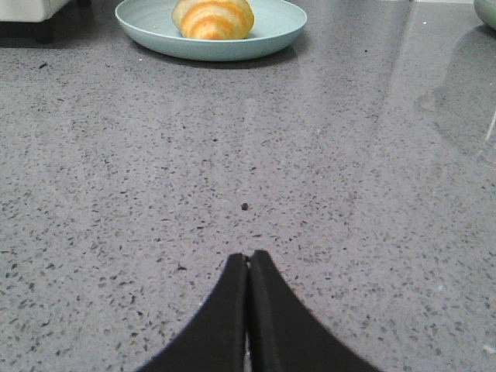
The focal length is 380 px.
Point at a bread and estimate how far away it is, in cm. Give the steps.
Position in the image: (213, 17)
Opposite edges: (173, 20), (253, 20)
Apparent span = 253 - 173 = 80 px
Real span ~ 8.3 cm
Depth = focal length * real span / apparent span = 380 * 8.3 / 80 = 39.4 cm
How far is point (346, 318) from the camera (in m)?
0.150
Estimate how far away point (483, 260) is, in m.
0.178
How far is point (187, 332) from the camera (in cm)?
7.3
